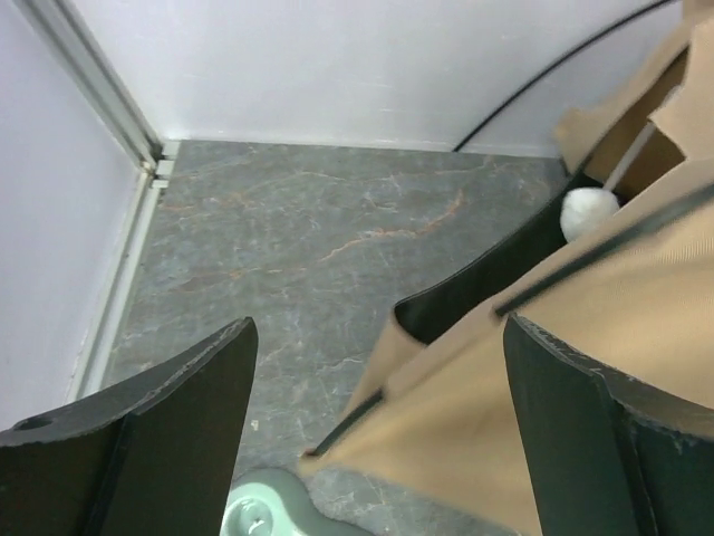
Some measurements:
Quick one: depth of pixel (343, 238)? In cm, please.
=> 53.2 centimeters.
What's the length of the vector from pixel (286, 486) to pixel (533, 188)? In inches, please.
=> 16.1 inches.
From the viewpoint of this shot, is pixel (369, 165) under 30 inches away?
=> Yes.
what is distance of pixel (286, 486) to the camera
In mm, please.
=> 421 millimeters.
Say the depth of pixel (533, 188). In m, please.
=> 0.547 meters.
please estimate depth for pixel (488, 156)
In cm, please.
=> 56.9 centimeters.
